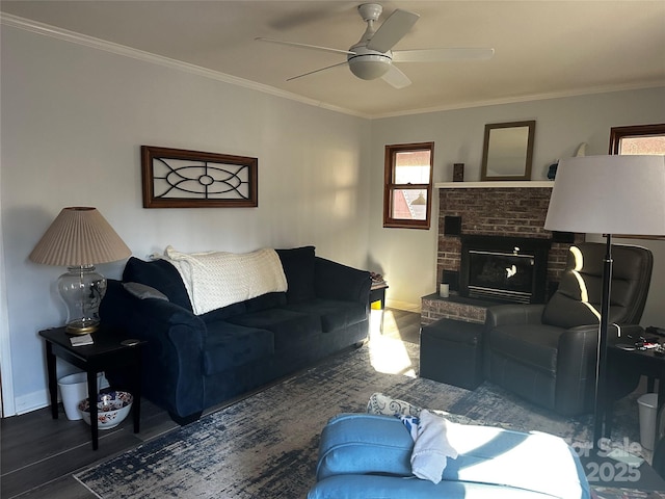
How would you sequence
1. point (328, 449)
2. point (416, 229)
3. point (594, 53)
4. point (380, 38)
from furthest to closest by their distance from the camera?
1. point (416, 229)
2. point (594, 53)
3. point (380, 38)
4. point (328, 449)

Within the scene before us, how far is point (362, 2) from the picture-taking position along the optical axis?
253 cm

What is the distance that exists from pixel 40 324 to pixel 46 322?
39mm

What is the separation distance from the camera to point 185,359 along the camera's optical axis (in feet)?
9.15

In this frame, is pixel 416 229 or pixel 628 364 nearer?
pixel 628 364

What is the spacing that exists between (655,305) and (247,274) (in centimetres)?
371

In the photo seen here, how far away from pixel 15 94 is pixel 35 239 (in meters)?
0.92

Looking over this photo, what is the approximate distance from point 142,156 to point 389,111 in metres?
3.22

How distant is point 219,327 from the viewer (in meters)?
3.37

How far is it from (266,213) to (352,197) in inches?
63.2

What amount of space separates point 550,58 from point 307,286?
9.25 feet

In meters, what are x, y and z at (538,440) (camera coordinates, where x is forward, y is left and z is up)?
(1.12, -0.50, -0.47)

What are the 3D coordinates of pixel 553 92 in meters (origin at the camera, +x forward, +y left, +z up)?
(4.59, -2.21, 1.57)

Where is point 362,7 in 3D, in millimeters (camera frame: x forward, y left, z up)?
(2557, -165, 1346)

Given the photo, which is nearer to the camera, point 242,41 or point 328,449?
point 328,449

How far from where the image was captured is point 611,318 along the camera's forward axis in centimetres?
312

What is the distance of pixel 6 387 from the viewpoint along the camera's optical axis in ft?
9.68

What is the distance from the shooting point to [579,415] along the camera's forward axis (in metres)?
2.98

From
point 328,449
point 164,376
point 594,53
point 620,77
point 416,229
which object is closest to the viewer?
point 328,449

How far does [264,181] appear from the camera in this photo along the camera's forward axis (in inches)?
182

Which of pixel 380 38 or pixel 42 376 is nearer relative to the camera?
pixel 380 38

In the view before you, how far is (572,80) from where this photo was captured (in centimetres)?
414

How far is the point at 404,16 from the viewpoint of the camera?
83.8 inches
